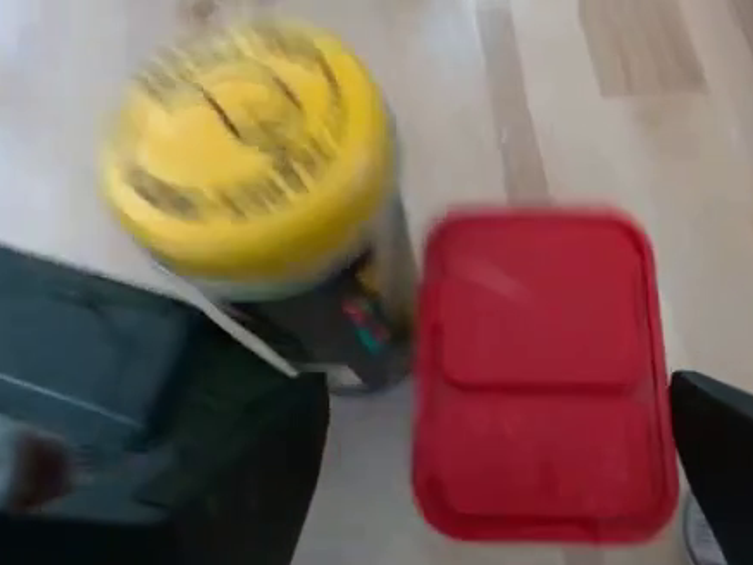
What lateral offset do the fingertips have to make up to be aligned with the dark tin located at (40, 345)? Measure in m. Looks like 0.088 m to the left.
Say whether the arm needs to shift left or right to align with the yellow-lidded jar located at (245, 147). Left, judging by the image.
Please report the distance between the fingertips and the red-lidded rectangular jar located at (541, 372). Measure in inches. approx 0.5 in
